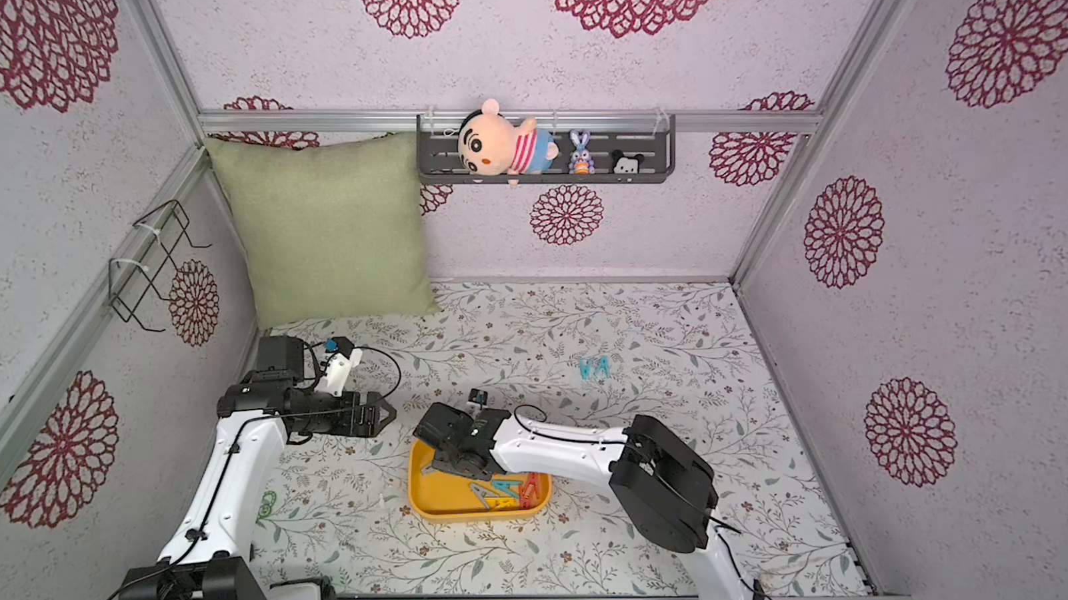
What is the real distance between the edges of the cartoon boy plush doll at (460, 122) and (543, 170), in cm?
17.0
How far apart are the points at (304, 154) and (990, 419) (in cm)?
115.7
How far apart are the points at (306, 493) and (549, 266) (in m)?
0.765
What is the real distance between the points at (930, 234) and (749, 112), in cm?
38.4
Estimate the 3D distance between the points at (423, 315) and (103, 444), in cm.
63.2
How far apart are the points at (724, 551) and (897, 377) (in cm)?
49.8
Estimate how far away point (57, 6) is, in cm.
65.6
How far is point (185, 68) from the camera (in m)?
0.888
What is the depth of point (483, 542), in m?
0.848
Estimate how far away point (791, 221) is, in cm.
109.1
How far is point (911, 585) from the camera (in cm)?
78.9
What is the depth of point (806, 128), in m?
0.967
